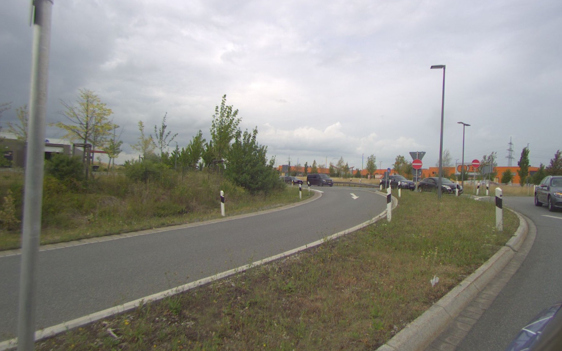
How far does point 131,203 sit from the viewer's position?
13.2 metres

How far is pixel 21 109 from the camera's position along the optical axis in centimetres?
2122

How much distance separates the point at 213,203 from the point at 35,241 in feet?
31.0

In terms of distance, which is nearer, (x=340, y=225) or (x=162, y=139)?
(x=340, y=225)

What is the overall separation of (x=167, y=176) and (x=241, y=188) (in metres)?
5.14

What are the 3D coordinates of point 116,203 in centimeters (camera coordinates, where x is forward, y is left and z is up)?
(1152, 606, -98)

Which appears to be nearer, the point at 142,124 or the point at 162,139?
the point at 142,124

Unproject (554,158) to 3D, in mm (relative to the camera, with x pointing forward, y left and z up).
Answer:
(51665, -45057, 2659)

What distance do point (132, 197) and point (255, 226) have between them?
753 cm

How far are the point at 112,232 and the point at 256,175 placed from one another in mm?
14951

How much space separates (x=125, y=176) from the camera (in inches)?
668

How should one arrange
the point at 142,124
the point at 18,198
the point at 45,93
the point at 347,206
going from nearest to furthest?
1. the point at 45,93
2. the point at 18,198
3. the point at 347,206
4. the point at 142,124

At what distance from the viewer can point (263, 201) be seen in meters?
18.5

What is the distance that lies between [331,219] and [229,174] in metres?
14.2

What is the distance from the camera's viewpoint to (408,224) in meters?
8.74

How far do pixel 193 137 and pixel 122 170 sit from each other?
2121cm

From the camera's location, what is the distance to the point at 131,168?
52.5 feet

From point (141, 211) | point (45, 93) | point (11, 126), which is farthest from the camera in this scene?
point (11, 126)

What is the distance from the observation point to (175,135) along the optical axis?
32134mm

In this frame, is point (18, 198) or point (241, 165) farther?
point (241, 165)

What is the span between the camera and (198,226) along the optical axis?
32.0 feet

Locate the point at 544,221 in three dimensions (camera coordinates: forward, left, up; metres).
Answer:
(9.80, -8.25, -1.37)

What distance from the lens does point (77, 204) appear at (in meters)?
11.8
